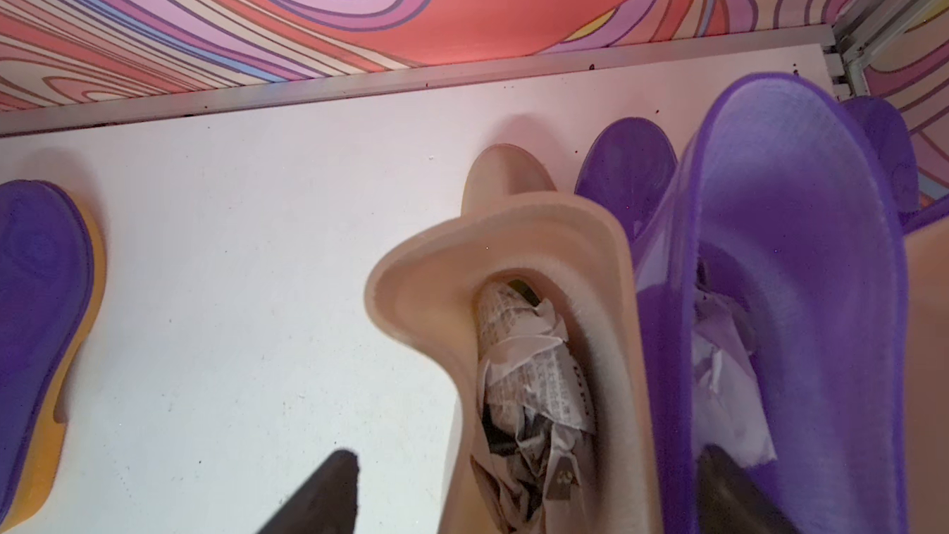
vertical offset of the end beige boot at (x=418, y=263) from the tool axis in the gripper frame? -> Up: 2.2 cm.
Distance the end effector must still advance to draw even with the end beige boot at (x=418, y=263)? -> About 3.8 cm.
Left or right of the claw is the end beige boot at (x=418, y=263)? -> Left.
